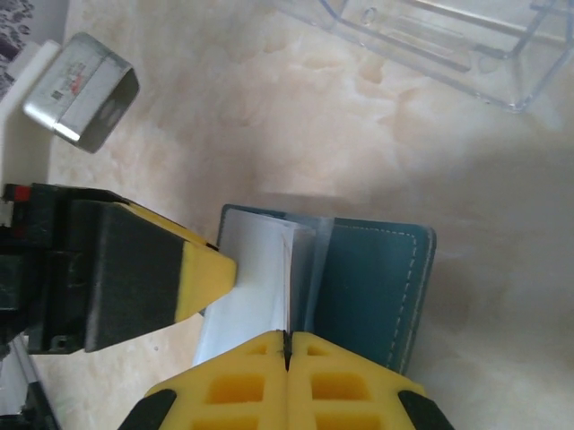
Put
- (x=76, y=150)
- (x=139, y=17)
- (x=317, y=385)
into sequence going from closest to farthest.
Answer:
1. (x=317, y=385)
2. (x=139, y=17)
3. (x=76, y=150)

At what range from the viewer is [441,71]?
0.135 m

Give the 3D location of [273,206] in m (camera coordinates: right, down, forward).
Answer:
(-0.007, -0.007, 0.191)

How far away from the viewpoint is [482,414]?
0.380ft

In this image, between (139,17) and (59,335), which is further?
(139,17)

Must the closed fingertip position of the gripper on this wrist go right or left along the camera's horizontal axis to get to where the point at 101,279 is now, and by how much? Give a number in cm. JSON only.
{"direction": "left", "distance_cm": 7.3}

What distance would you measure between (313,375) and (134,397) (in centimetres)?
27.0

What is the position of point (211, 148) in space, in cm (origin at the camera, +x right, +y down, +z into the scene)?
(-5.1, -4.7, 23.7)

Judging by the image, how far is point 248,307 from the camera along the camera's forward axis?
0.557 feet

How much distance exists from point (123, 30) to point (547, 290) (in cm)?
42.3

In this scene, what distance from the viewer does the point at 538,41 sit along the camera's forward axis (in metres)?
0.114

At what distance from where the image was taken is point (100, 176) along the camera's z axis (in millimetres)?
372

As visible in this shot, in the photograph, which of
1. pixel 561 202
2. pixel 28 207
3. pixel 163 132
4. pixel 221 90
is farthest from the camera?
pixel 163 132

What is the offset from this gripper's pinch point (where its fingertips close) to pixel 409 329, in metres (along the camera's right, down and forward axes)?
(0.043, 0.004, 0.032)

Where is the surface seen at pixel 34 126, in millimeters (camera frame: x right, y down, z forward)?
(-109, -40, 151)

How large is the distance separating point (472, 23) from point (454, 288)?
0.098 meters

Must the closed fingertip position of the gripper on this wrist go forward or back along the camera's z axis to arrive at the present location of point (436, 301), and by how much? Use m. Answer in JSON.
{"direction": "forward", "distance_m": 0.036}

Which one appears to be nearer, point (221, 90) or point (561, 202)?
point (561, 202)

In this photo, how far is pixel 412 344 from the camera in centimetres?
12.7

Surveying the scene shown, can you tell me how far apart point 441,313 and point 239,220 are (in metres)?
0.107

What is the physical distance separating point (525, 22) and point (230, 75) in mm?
164

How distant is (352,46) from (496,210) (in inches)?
3.92

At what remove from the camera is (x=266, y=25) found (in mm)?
208

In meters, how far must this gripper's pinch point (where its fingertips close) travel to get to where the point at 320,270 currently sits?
0.063

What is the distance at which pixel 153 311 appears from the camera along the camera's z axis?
0.146m

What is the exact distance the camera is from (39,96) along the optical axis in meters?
0.140

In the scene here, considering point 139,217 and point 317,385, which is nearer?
point 317,385
